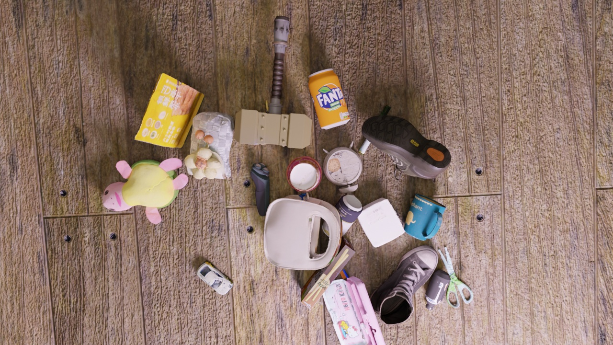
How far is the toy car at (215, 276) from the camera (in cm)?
119.1
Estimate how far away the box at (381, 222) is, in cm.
117.6
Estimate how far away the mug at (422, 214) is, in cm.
113.8
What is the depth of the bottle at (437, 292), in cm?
118.0
